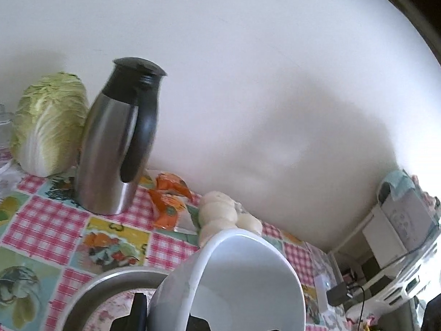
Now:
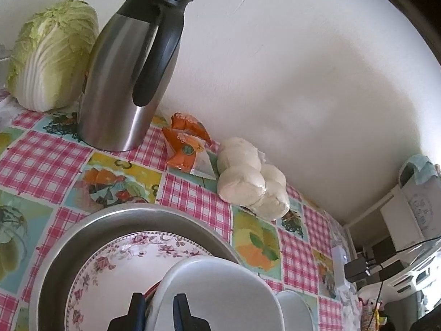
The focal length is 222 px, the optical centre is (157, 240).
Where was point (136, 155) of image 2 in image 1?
[127, 217]
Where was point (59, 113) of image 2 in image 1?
[58, 177]
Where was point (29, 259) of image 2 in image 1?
[44, 311]
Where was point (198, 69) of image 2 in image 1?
[178, 129]
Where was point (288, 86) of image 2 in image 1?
[261, 134]
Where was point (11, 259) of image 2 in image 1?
[29, 311]
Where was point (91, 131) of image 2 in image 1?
[87, 198]
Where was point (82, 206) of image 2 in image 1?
[85, 266]
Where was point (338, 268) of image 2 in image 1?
[321, 295]
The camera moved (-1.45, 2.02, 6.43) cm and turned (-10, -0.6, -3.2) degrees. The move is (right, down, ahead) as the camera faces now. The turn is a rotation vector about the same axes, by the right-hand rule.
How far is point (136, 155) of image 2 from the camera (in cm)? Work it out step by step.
Same point in image 1: (127, 217)
Lens distortion: too large to triangulate
Depth ~ 34.9 cm
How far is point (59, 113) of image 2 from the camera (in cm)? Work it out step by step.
Same point in image 1: (58, 177)
Lens distortion: too large to triangulate
Depth ~ 33.7 cm
